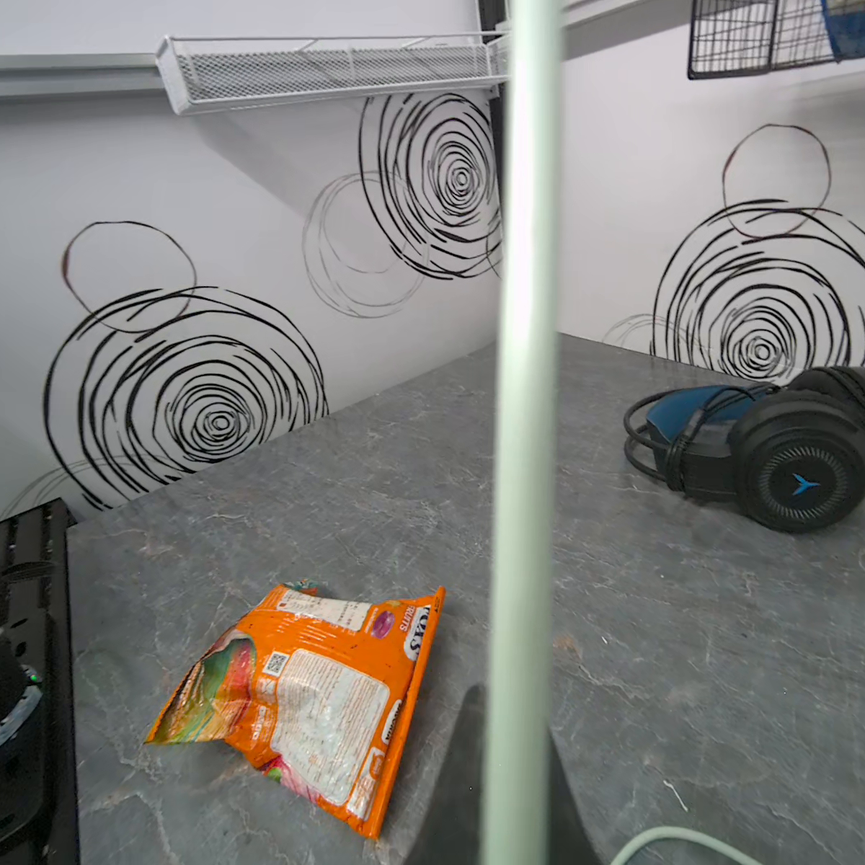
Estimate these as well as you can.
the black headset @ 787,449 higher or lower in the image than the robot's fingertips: higher
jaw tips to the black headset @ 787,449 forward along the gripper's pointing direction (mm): 243
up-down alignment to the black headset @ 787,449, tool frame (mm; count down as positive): 82
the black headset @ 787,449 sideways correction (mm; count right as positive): 214
